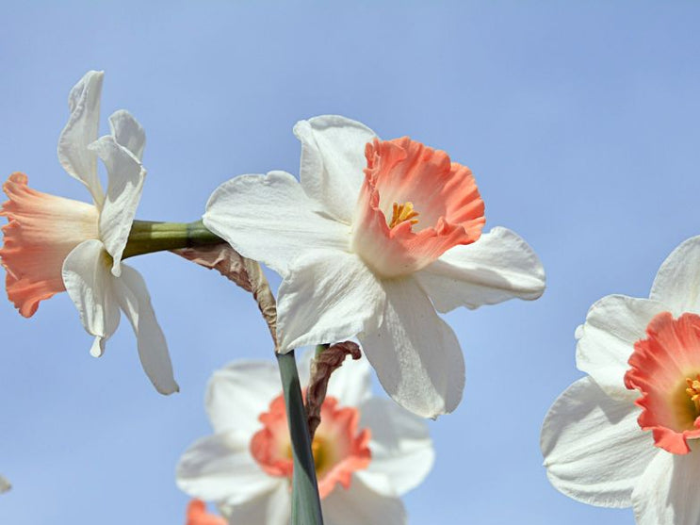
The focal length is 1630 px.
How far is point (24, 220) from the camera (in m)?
0.477
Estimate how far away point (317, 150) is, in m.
0.470
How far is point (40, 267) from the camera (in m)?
0.482
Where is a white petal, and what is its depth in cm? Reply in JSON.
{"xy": [415, 352], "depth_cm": 46.6}
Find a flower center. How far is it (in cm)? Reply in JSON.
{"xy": [692, 378], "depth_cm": 48.0}
